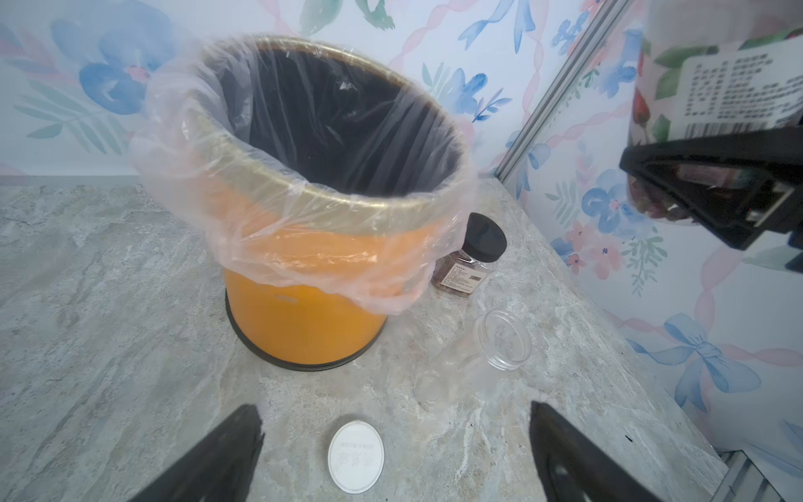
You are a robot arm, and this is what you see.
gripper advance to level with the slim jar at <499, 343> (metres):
0.137
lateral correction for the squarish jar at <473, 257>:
right
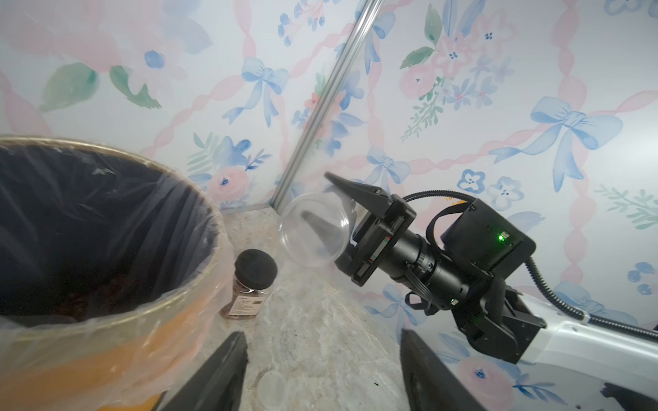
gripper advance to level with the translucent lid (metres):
0.174
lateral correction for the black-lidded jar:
left
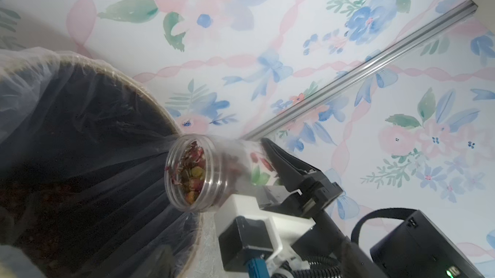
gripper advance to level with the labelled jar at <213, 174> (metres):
0.099
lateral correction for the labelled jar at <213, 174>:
left
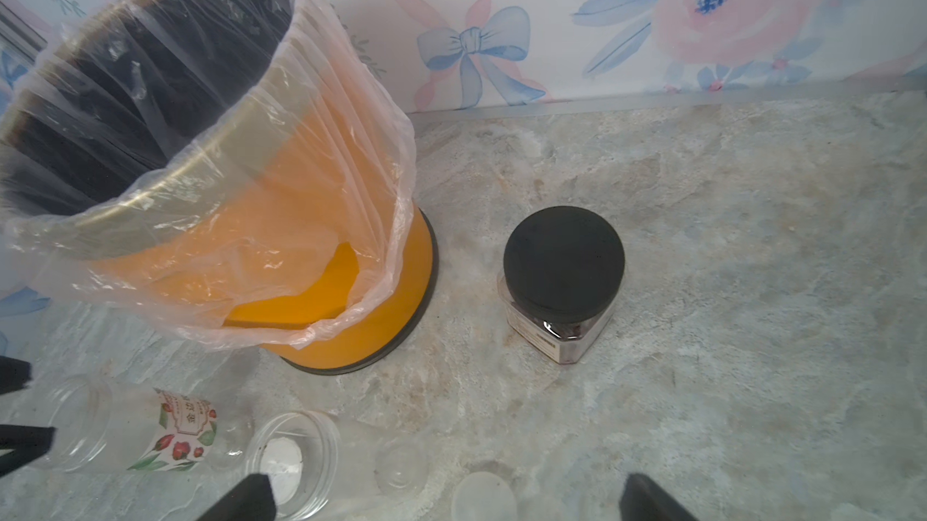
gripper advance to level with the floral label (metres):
0.176
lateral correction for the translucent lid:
right
